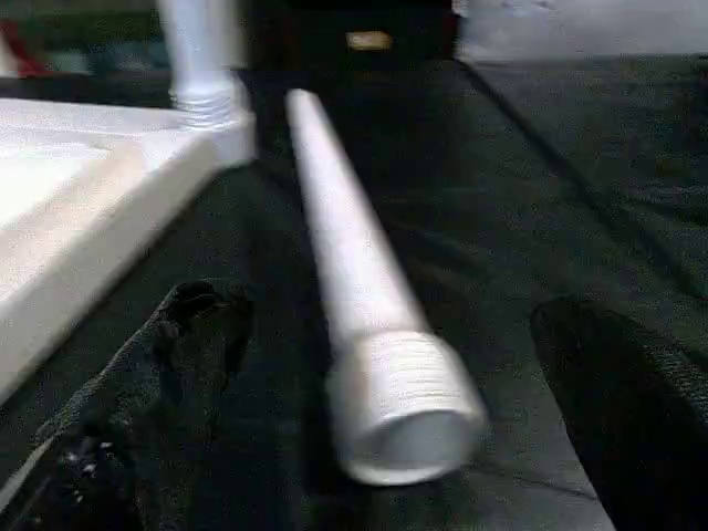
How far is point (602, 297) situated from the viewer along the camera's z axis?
0.236 meters
